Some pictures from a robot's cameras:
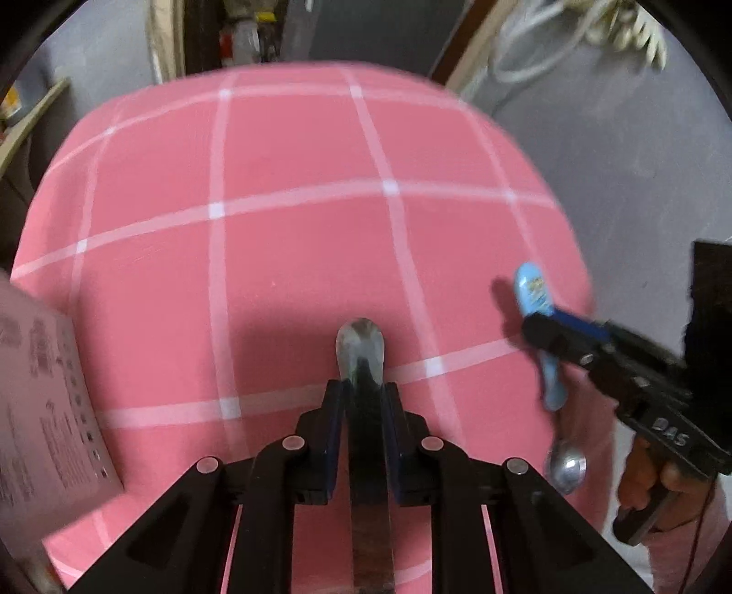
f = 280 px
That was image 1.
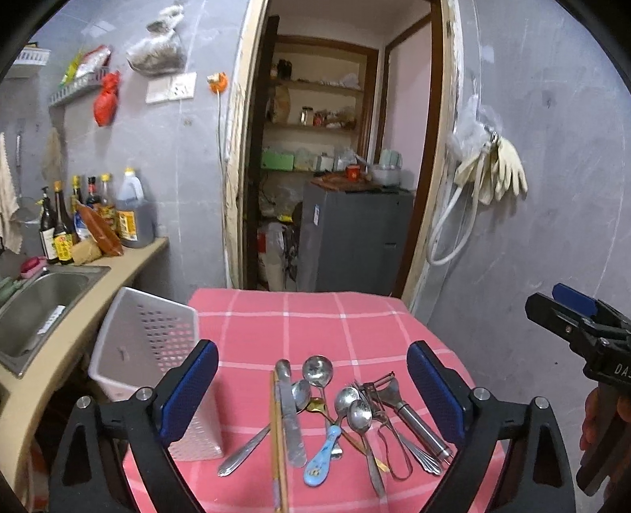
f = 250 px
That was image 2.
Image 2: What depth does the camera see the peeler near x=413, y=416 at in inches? 9.4
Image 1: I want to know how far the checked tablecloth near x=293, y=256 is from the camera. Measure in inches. 5.7
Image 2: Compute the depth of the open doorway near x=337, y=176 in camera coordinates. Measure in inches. 53.3
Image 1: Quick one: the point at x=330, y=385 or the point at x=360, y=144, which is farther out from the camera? point at x=360, y=144
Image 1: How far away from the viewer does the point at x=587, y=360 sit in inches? 4.4
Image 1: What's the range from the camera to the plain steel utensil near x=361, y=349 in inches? 4.8
